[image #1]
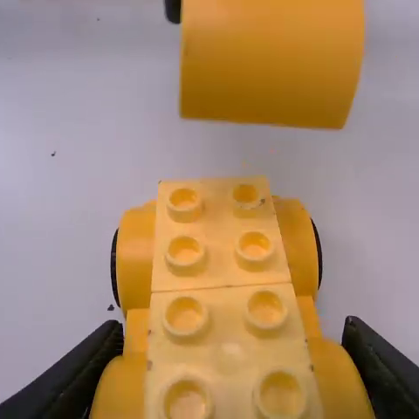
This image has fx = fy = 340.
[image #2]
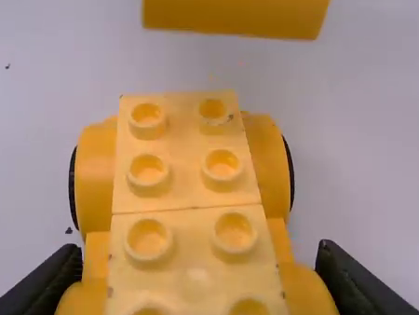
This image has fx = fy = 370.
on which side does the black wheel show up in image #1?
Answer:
Left
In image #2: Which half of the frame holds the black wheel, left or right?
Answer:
Left
